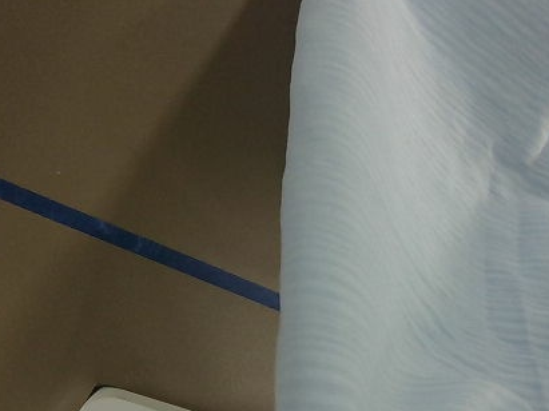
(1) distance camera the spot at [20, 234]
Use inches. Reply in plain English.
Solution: The depth of the spot at [20, 234] is 12.0 inches.
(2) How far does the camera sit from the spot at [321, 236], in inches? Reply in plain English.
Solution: The photo places the spot at [321, 236] at a depth of 9.0 inches.
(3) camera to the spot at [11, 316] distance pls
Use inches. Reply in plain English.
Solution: The distance from the camera to the spot at [11, 316] comes out to 12.2 inches.
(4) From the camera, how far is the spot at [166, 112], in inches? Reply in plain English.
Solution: The spot at [166, 112] sits 12.3 inches from the camera.
